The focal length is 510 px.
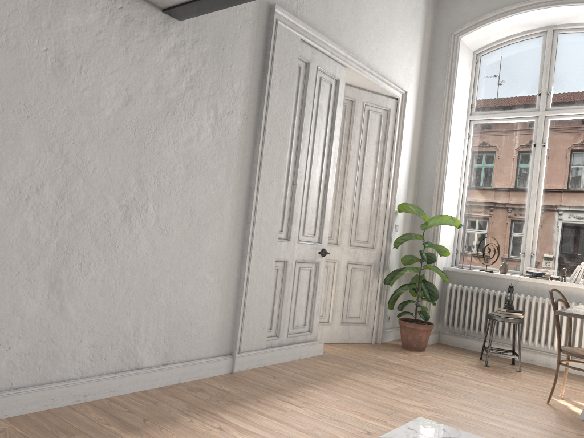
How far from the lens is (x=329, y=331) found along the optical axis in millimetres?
5467

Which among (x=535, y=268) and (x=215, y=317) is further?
(x=535, y=268)

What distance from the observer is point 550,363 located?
5477mm

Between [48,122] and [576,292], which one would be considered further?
[576,292]

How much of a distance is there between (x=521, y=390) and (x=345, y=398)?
5.86 feet

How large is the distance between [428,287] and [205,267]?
9.44ft

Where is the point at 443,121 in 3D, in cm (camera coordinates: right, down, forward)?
(185, -125, 617)

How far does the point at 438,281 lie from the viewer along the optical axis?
616 centimetres

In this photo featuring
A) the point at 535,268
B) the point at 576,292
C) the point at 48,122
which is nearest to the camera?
the point at 48,122

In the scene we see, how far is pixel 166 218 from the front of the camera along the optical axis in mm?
3389

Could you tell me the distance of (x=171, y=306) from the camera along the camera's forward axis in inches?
137

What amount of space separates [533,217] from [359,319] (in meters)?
2.38

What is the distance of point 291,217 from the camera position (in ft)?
14.7

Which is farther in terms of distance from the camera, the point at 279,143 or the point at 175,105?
the point at 279,143

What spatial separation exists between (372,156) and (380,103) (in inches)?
23.8

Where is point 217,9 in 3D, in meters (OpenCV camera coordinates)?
(-0.46, -1.32, 3.11)

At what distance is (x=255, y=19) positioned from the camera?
12.8ft

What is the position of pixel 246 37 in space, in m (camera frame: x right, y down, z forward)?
(-0.35, -1.41, 3.85)

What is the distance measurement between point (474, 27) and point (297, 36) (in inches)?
113

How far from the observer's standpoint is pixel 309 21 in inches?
175

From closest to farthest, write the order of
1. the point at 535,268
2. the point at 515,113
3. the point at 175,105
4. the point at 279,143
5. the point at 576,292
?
1. the point at 175,105
2. the point at 279,143
3. the point at 576,292
4. the point at 535,268
5. the point at 515,113

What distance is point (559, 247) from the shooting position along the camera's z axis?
575cm

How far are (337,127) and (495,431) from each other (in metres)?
2.95
